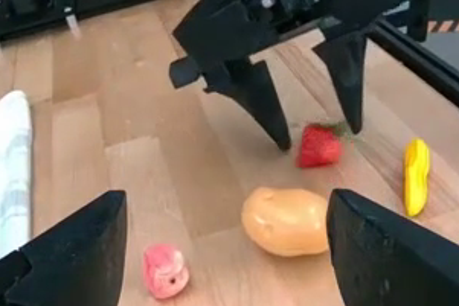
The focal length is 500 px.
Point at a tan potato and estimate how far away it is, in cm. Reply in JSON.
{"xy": [285, 221], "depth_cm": 28.6}
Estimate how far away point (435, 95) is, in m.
0.409
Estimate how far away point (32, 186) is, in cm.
40.6
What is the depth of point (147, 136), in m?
0.434
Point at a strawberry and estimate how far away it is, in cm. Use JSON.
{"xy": [317, 143], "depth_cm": 35.4}
